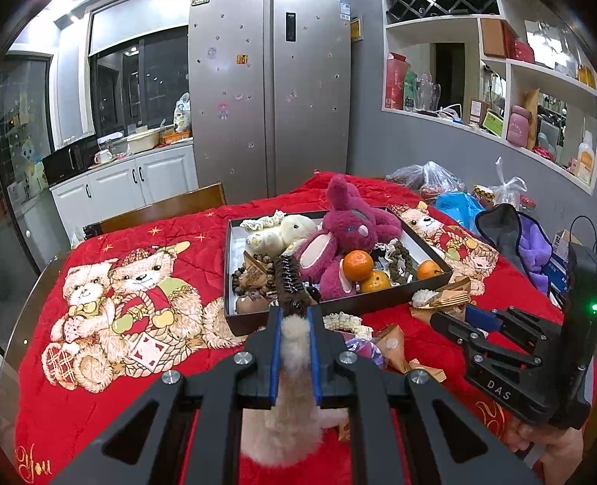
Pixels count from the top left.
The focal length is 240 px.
Estimate, in the real 3D scene, the distance from the spot at (416,115) to the spot at (247,274). Answer in centimeters. Return JSON. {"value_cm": 102.7}
What's the camera depth reading for the spot at (256,372)? Answer in centimeters. Return JSON. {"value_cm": 7.0}
Work out how far the spot at (444,191) is from the camera's viewpoint. Answer in centimeters. Return JSON. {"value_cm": 56.7}
Let me know the depth of the spot at (238,182). Answer in centimeters. Return JSON. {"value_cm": 126.6}
What's the camera's distance to the spot at (224,427)? Answer in centimeters. Return JSON. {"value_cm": 4.3}
How distant is the spot at (224,427) from the spot at (256,372)? Answer in centimeters. Return JSON. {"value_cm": 2.8}
What distance is the spot at (217,336) from the camera at? Answer in centimeters. Return JSON. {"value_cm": 25.0}
